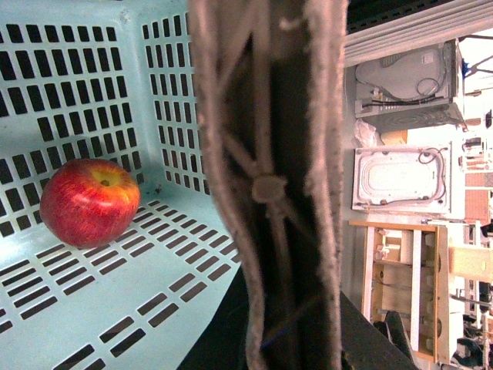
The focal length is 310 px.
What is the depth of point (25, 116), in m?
0.263
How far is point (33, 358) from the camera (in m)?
0.197
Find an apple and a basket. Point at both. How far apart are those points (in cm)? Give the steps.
Apple: at (89, 201), depth ≈ 24.0 cm
Basket: at (92, 308), depth ≈ 23.4 cm
Gap in the image plane ≈ 8.2 cm
Depth gap = 24.0 - 23.4 = 0.6 cm
Distance = sqrt(gap in the image plane^2 + depth gap^2) = sqrt(8.2^2 + 0.6^2) = 8.2 cm
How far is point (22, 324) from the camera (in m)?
0.220
